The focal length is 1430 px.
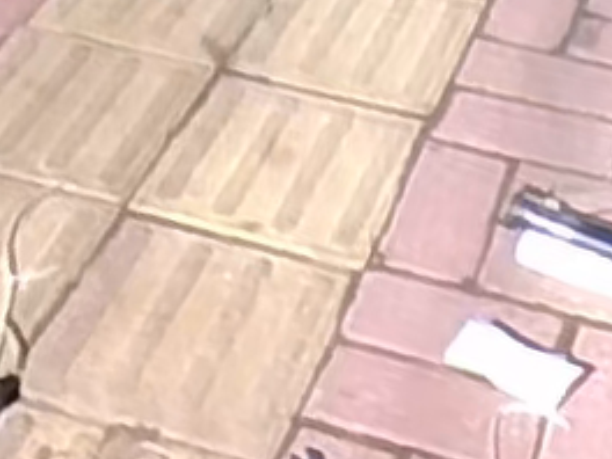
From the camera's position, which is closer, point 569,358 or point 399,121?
point 569,358

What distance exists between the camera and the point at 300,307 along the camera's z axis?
1297 millimetres

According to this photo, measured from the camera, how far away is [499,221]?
1370mm

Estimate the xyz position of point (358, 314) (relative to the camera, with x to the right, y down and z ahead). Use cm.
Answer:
(4.7, 7.6, 130.0)

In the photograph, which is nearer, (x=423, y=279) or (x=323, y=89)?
(x=423, y=279)

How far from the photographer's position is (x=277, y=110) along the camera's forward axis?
58.44 inches

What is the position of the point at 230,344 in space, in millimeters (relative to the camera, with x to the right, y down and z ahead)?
(-66, 101, 1263)

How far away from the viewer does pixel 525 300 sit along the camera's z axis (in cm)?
130.9

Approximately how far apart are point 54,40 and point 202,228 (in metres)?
0.34

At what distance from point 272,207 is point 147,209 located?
0.12 meters

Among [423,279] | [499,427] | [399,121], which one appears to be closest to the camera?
[499,427]

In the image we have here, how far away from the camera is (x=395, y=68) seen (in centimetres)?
153.6

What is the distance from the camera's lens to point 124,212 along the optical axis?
4.532 feet

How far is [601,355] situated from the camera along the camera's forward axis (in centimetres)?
126.0

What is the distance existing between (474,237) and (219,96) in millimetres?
321

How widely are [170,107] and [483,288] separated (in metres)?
0.39

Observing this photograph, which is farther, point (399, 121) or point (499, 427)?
point (399, 121)

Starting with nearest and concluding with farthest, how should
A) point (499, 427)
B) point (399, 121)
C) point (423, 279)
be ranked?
point (499, 427) < point (423, 279) < point (399, 121)

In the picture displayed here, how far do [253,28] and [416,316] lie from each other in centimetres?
44.6

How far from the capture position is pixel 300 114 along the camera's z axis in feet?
4.86

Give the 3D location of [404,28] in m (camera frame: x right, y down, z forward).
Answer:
(0.109, -0.222, 1.577)

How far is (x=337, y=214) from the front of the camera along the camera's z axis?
1379mm

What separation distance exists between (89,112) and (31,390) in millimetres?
355
